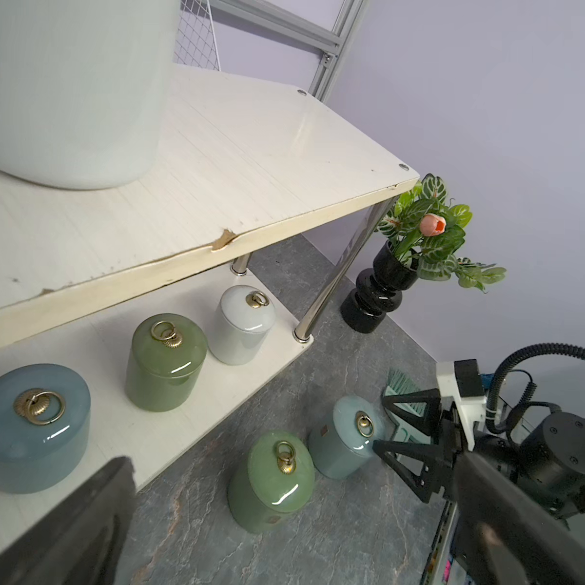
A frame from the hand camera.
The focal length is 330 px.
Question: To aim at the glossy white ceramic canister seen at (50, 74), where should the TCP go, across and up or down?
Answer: Translate 2.8 inches to the left and 3.8 inches up.

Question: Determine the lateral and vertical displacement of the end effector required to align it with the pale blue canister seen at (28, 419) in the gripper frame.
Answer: Aligning the claw with the pale blue canister seen at (28, 419) in gripper coordinates takes 7.4 inches to the left and 3.9 inches down.

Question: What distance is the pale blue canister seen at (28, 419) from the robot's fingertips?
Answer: 9.5 inches from the fingertips.

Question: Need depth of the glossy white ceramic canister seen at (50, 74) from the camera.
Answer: 3.9 inches from the camera.

